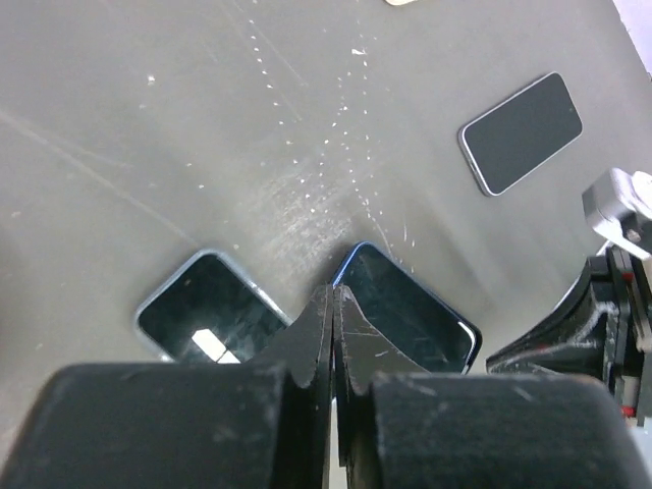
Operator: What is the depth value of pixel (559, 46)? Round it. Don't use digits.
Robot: forty-one centimetres
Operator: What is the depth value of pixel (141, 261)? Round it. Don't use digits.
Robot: twenty-six centimetres
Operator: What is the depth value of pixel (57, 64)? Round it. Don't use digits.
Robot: twenty-four centimetres
